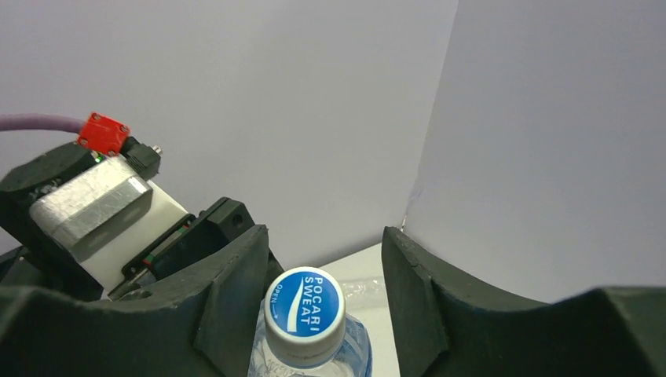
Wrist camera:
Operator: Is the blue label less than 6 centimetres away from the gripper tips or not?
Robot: yep
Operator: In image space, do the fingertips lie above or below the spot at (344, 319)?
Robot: above
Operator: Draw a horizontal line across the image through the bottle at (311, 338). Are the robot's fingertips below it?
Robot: nope
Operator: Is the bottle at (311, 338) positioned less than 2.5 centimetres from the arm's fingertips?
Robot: nope
